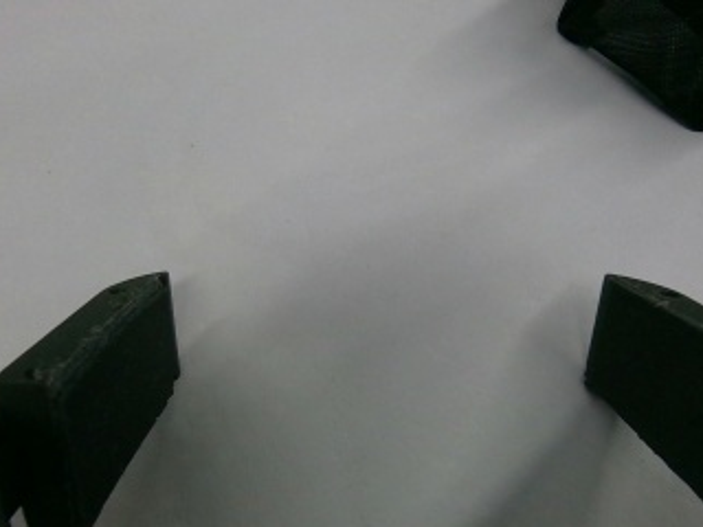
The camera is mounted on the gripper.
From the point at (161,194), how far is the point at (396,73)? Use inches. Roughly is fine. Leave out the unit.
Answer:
3
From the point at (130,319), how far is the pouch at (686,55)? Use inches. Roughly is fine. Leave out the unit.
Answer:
6
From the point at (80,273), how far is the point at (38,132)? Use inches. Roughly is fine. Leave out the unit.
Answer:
2
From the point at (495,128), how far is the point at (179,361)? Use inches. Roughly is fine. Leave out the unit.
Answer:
4
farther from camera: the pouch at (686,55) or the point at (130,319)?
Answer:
pouch at (686,55)
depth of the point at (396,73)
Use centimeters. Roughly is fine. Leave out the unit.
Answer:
14
